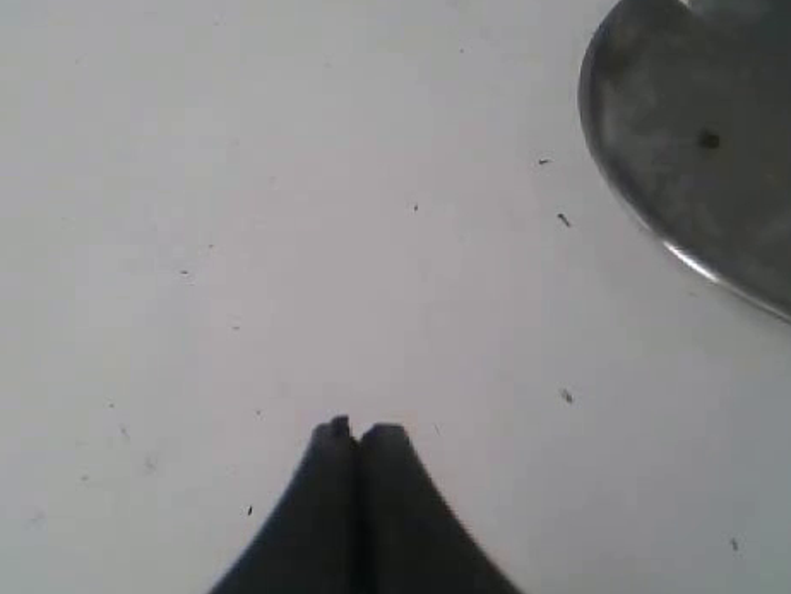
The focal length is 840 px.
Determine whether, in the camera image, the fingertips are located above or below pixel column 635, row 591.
above
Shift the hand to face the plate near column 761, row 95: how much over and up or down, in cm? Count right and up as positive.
[15.5, 1.8]
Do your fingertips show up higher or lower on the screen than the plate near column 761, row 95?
lower
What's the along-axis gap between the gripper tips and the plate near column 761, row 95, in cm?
22.2
